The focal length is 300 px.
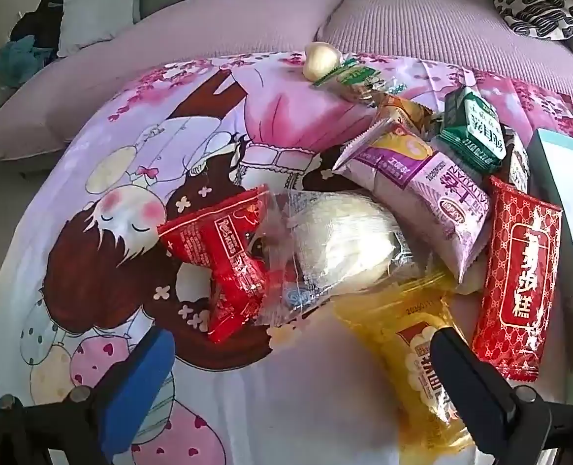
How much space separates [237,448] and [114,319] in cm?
13.0

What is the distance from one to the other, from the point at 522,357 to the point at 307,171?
0.677ft

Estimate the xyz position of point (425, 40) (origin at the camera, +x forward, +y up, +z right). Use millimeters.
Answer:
(361, 300, 208)

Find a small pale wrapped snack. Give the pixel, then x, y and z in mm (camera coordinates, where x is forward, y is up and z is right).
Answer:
(321, 60), at (299, 194, 37)

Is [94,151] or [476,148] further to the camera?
[94,151]

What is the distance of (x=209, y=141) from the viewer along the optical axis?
27.3cm

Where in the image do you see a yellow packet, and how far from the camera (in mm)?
(420, 362), 116 mm

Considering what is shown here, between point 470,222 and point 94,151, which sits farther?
point 94,151

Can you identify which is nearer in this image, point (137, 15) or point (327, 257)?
point (327, 257)

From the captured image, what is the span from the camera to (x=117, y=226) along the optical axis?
0.241 meters

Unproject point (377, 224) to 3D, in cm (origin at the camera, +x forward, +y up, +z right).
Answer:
(16.1, 0.5, 5.0)

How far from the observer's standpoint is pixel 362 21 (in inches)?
16.68

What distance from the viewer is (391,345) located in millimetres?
127

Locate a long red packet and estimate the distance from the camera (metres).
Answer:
(516, 274), 0.136 metres

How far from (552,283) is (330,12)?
69.8 cm

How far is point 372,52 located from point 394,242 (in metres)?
0.355

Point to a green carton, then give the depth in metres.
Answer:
(473,132), 0.163 metres

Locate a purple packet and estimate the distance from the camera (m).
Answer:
(429,196), 0.150 m

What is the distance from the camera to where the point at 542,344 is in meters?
0.125

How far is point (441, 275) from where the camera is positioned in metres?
0.160

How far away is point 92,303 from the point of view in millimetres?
204

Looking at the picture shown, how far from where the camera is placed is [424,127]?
22.5 centimetres

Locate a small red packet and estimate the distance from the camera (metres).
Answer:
(223,249), 0.163 metres
